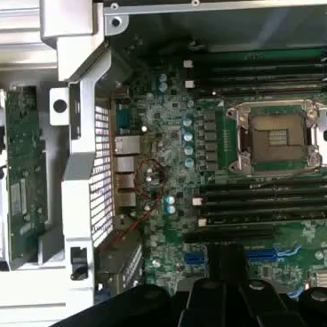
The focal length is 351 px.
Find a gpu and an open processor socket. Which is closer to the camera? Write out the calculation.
Gpu: pixel (23, 171), depth ≈ 31.8 cm
Open processor socket: pixel (276, 136), depth ≈ 35.7 cm
Depths: 31.8 < 35.7
Answer: gpu
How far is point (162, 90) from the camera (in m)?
0.36
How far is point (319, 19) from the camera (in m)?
0.27
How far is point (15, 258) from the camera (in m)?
0.30
